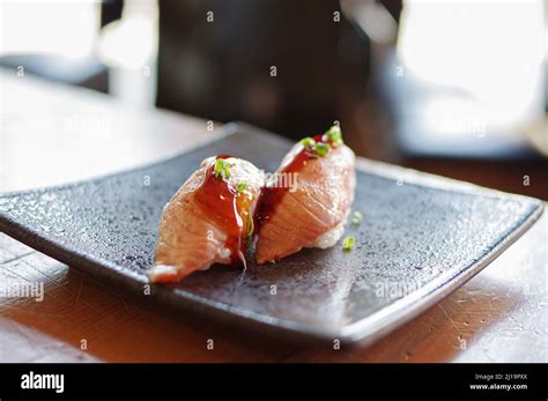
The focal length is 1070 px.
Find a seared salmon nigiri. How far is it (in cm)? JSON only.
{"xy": [306, 198], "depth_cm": 41.4}
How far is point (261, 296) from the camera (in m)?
0.367
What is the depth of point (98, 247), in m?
0.396
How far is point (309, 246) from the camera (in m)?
0.416
